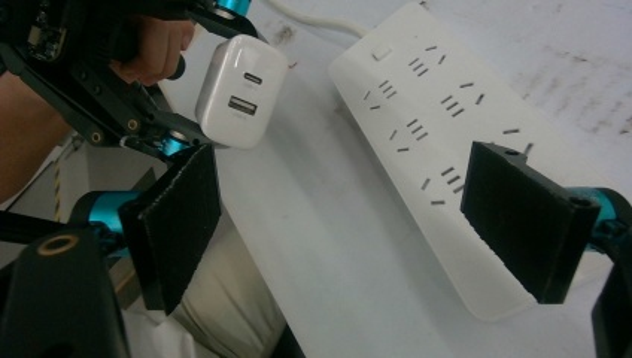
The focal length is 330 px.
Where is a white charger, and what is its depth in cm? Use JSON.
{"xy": [246, 70], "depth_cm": 14.1}
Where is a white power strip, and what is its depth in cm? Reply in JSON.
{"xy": [431, 103], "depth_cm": 21.0}
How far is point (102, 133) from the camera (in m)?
0.16
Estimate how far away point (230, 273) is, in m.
0.45
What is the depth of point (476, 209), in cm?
10.1
